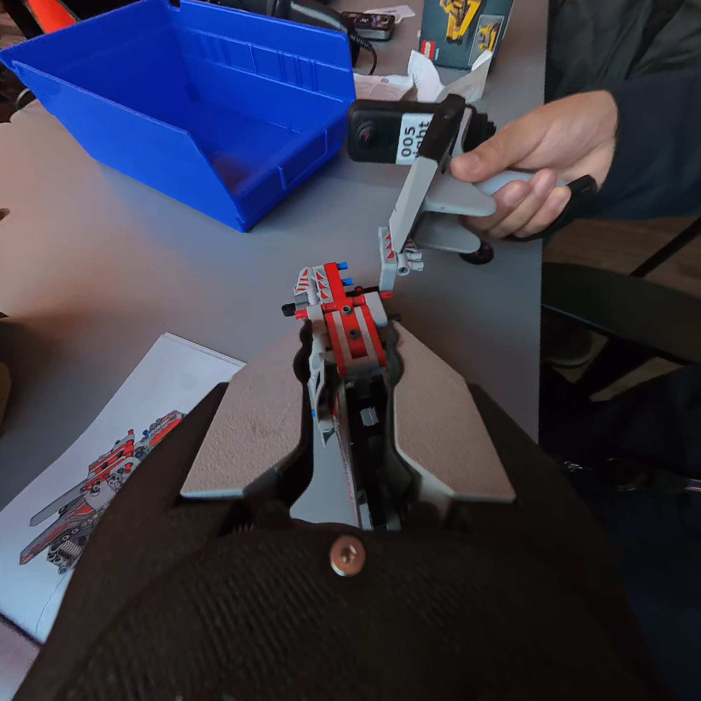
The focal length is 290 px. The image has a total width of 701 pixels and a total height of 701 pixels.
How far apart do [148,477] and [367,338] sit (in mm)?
105

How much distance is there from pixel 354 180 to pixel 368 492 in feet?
1.128

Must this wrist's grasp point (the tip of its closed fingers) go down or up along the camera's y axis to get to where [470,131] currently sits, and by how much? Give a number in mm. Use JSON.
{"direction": "up", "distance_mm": 169}

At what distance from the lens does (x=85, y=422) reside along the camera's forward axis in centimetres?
22.5

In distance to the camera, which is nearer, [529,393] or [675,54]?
[529,393]

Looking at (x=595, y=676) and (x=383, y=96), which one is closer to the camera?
(x=595, y=676)

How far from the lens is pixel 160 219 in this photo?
1.074 feet

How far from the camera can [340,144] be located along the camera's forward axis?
366 millimetres

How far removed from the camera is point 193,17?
1.199 feet

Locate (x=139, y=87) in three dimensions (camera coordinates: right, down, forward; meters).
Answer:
(-0.278, -0.347, 0.388)

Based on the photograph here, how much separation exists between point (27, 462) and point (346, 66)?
458mm

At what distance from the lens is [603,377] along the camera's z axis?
1.497ft

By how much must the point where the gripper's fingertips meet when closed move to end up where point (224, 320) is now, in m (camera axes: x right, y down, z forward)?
(-0.114, -0.013, 0.114)

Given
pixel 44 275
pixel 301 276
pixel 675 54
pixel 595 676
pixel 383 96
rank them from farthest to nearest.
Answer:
pixel 675 54, pixel 383 96, pixel 44 275, pixel 301 276, pixel 595 676

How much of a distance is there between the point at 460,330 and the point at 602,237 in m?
1.593

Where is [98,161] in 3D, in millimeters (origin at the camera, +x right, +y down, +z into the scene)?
(-325, -243, 379)

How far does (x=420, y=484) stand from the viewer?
0.220ft

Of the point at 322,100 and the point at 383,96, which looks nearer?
the point at 322,100

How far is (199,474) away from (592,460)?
1.042ft

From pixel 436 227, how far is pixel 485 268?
0.325ft

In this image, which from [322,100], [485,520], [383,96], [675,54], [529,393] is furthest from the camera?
[675,54]

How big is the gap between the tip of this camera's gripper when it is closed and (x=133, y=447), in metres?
0.191

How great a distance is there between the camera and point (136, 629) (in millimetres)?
42

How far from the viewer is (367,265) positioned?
11.45 inches

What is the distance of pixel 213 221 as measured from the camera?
324 mm

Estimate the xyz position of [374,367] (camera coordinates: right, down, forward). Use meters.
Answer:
(0.012, 0.009, 0.145)

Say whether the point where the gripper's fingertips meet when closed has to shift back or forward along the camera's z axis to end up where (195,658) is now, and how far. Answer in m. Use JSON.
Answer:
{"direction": "back", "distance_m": 0.113}
